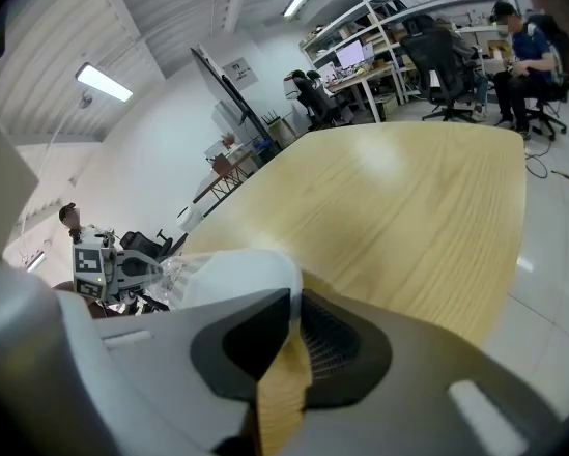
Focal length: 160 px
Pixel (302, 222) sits 22 centimeters from the camera.
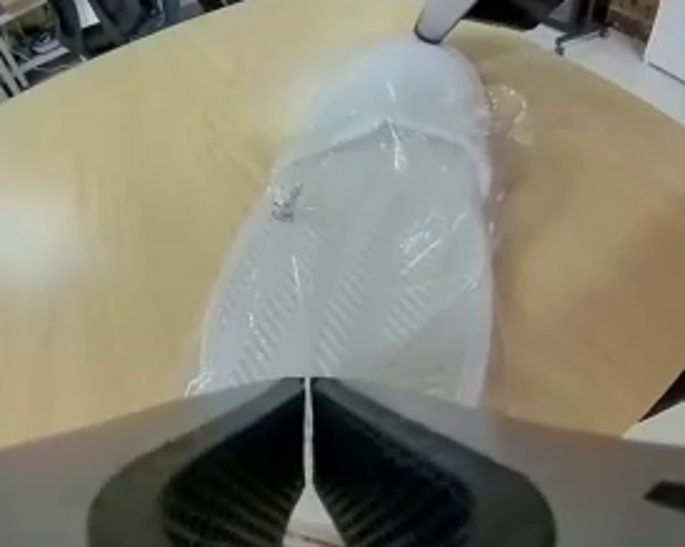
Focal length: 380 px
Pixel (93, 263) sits 21 centimeters from the camera.
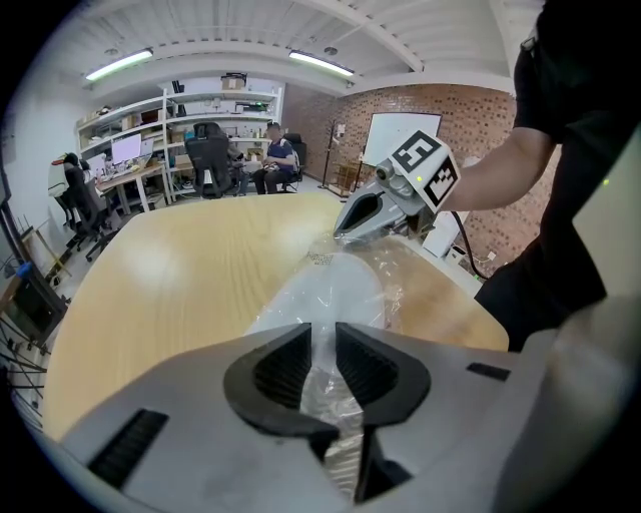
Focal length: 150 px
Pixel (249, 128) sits 222 centimeters from the camera.
